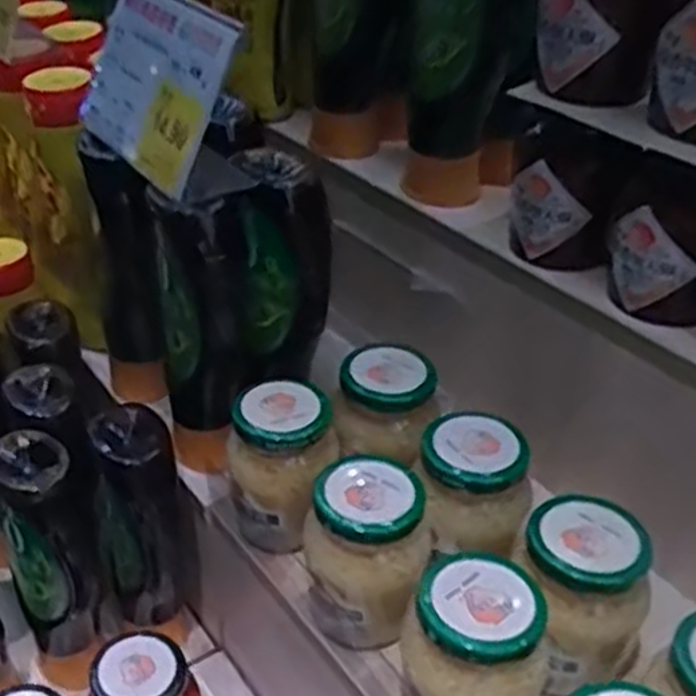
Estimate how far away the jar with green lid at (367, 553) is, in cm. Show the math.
Endpoints: (367, 455), (367, 650)
Real size ≈ 10.9 cm
Apparent size = 650 - 455 = 195 px
Focal length ≈ 930 px
Depth = focal length · real size / apparent size = 930 · 10.9 / 195 = 52.0 cm
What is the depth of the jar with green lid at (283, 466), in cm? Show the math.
Endpoints: (283, 379), (282, 554)
Real size ≈ 10.8 cm
Apparent size = √((283 - 282)² + (554 - 379)²) = 175 px
Depth = focal length · real size / apparent size = 930 · 10.8 / 175 = 57.4 cm
